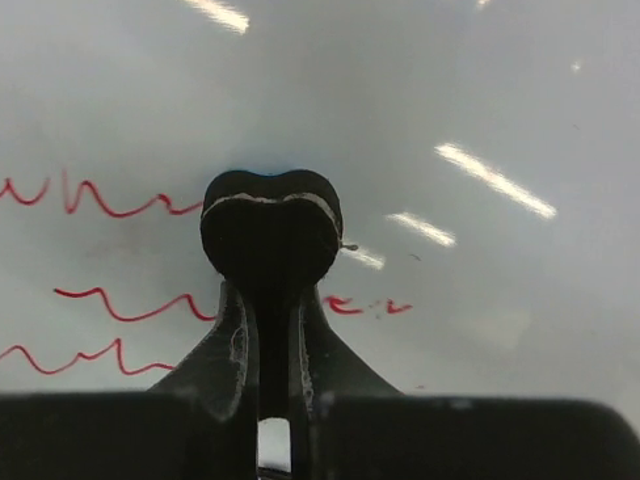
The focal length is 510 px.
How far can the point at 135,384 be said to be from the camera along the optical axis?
0.209 meters

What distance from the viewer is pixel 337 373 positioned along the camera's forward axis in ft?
0.280

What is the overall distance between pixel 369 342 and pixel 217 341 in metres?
0.081

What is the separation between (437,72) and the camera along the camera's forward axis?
0.133 metres

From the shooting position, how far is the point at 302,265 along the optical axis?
113 mm

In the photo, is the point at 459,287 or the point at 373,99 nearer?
the point at 373,99

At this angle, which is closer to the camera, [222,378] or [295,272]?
[222,378]

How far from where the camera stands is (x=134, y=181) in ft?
0.549

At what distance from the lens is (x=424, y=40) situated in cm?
13.1

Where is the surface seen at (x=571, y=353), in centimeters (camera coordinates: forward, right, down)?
(16.8, 7.9, 3.6)

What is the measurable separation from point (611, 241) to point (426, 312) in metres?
0.056

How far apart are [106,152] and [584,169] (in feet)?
0.473

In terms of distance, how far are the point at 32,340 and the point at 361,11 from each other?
184mm

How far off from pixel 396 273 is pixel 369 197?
0.085ft

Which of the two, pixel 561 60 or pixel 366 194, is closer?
pixel 561 60

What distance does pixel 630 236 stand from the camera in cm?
14.9

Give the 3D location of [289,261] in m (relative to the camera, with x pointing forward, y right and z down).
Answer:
(0.113, -0.007, 0.005)

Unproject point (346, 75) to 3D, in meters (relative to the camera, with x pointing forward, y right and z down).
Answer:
(0.137, 0.007, -0.044)

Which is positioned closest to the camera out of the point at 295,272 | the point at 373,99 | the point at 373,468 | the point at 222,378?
the point at 373,468

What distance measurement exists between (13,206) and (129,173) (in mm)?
53

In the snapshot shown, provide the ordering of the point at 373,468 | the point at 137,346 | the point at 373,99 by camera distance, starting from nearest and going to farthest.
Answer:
1. the point at 373,468
2. the point at 373,99
3. the point at 137,346

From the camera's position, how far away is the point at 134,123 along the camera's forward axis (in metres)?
0.159

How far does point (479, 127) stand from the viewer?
5.47 inches
